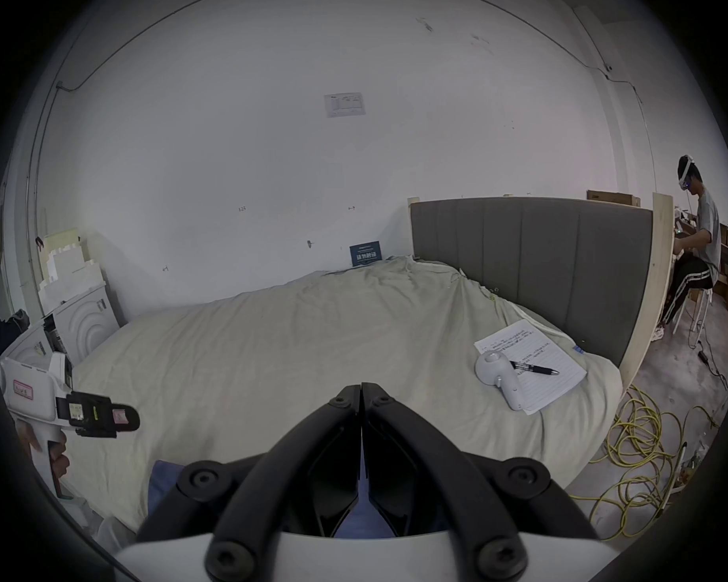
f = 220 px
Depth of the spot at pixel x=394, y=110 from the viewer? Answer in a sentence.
Seen from the camera, the spot at pixel x=394, y=110 lies at a depth of 105.6 centimeters.
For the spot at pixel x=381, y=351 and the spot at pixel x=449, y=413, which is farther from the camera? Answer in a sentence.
Comparing the spot at pixel x=449, y=413 and the spot at pixel x=381, y=351, the more distant object is the spot at pixel x=381, y=351.
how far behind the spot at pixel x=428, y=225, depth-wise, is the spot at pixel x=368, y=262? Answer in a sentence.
Relative to the spot at pixel x=428, y=225, the spot at pixel x=368, y=262 is further back by 35.0 centimeters.
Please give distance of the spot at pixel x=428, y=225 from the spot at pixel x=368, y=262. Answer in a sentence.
Taking depth into account, the spot at pixel x=428, y=225 and the spot at pixel x=368, y=262 are 46.1 centimeters apart.
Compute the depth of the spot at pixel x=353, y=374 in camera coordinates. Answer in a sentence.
The distance between the lens and the spot at pixel x=353, y=374 is 44.2 centimeters.
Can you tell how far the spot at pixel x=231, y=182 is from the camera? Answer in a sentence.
Relative to the camera, the spot at pixel x=231, y=182 sits at a depth of 102.4 centimeters.
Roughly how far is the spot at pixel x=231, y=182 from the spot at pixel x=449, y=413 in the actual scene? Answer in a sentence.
The actual distance between the spot at pixel x=231, y=182 and the spot at pixel x=449, y=413 is close to 139.3 centimeters.
